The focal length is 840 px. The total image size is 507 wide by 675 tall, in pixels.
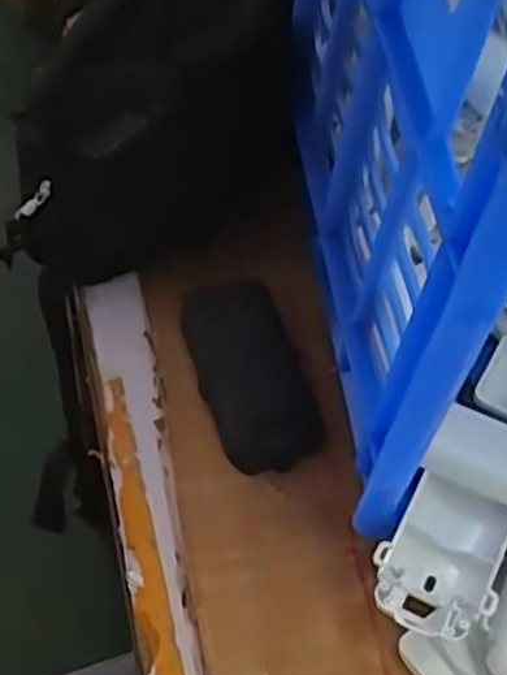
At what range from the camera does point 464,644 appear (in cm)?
36.0

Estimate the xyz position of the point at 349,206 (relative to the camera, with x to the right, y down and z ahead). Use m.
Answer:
(0.045, -0.061, 0.417)

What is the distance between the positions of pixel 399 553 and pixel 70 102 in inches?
11.32

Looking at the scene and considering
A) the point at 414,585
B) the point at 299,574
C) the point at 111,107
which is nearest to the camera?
the point at 414,585

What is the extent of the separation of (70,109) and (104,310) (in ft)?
0.344

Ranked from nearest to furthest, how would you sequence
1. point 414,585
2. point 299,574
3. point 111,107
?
point 414,585
point 299,574
point 111,107

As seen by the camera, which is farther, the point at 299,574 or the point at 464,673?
the point at 299,574

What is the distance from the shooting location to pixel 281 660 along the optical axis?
367mm

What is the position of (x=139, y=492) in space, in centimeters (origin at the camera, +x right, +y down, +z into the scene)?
(-5.7, 7.8, 41.5)

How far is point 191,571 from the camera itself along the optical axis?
1.262ft

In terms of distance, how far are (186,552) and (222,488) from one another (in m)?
0.040

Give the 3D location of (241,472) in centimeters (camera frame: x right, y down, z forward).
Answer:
(-0.6, 6.9, 42.1)

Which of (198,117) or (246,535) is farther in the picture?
(198,117)

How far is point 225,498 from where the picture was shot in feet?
1.354

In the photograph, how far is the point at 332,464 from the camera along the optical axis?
1.384 feet

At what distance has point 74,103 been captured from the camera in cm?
46.3

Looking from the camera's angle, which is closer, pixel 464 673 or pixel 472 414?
pixel 464 673

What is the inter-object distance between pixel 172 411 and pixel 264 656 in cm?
13.8

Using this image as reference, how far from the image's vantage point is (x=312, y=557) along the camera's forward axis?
397 mm

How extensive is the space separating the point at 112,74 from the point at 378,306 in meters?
0.194

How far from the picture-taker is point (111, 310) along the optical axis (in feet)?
1.572

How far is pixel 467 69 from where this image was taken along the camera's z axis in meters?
0.290

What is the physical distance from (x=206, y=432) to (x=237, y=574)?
0.081 metres
